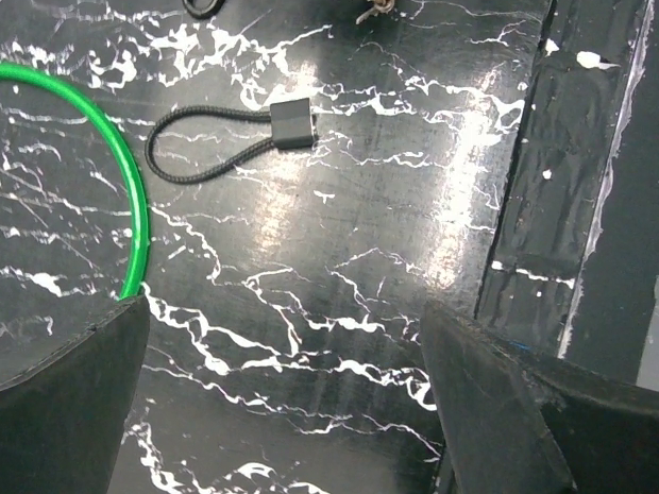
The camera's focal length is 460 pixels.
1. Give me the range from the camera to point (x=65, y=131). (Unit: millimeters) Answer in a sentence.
In camera coordinates, point (x=65, y=131) has a depth of 370 millimeters.
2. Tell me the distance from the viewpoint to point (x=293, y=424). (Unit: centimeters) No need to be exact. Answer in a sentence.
The estimated depth of point (x=293, y=424) from the camera is 36 centimeters.
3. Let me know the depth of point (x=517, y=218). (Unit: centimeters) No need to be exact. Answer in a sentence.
From the lens, point (x=517, y=218) is about 36 centimeters away.
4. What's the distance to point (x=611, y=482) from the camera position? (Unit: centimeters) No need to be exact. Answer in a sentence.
The distance from the camera to point (x=611, y=482) is 7 centimeters.
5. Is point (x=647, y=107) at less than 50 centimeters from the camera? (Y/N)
Y
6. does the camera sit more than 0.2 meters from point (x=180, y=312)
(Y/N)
Y
